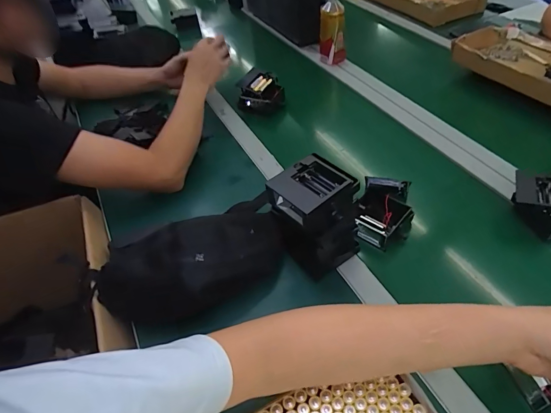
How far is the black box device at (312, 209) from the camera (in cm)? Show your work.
Edges: (316, 153), (316, 280)
Real size: about 18.2 cm
Apparent size = 280 - 153 = 127 px
Focal length: about 360 px
Depth = focal length * real size / apparent size = 360 * 18.2 / 127 = 51.6 cm
